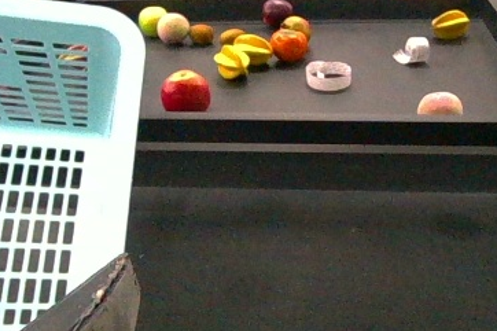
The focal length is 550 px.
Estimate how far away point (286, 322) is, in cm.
63.6
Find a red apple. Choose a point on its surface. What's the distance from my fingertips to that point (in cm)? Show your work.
Where the fingertips would meet: at (348, 268), depth ≈ 10.0 cm
Red apple: at (184, 89), depth ≈ 104.6 cm
Forward = object depth - fingertip depth = 104.6 - 10.0 = 94.6 cm
Right of the fingertips ≈ -23.8 cm
Down from the fingertips ≈ -12.9 cm
Distance = sqrt(forward^2 + right^2 + down^2) = sqrt(94.6^2 + (-23.8)^2 + (-12.9)^2) = 98.4 cm
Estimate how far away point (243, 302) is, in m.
0.662
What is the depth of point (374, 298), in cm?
66.3
